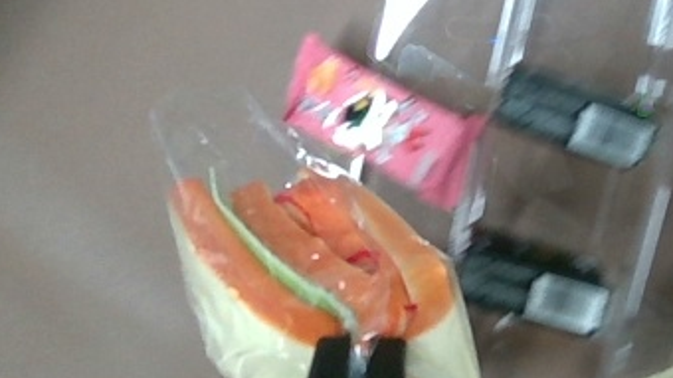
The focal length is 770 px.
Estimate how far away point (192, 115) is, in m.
0.530
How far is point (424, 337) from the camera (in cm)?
17.0
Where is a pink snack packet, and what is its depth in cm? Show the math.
Location: (347, 105)
Edges: (292, 80), (467, 164)
Size in the image = √((467 - 292)² + (164 - 80)²) = 194 px
Actual size ≈ 11.6 cm
Distance = focal length × actual size / size in the image = 770 × 11.6 / 194 = 46.0 cm
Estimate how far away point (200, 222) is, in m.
0.189
